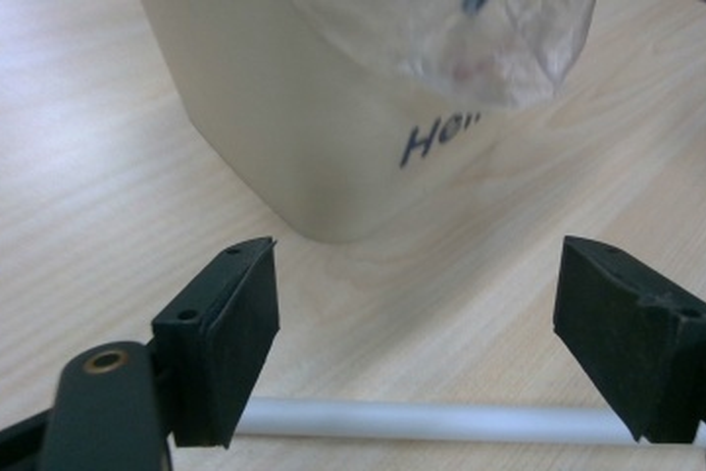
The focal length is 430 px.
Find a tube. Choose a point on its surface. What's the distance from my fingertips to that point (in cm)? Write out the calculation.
Where the fingertips would meet: pixel (422, 264), depth: about 11.4 cm
Tube: pixel (412, 418), depth: about 15.7 cm
Ahead = object depth - fingertip depth = 15.7 - 11.4 = 4.3 cm
Right of the fingertips: about 0.0 cm
Down from the fingertips: about 6.0 cm
Total distance = sqrt(ahead^2 + right^2 + down^2) = sqrt(4.3^2 + 0.0^2 + 6.0^2) = 7.4 cm
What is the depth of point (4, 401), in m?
0.147
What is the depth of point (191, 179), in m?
0.212
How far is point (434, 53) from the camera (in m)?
0.120
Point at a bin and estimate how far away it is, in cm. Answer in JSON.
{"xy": [295, 126], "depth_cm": 14.4}
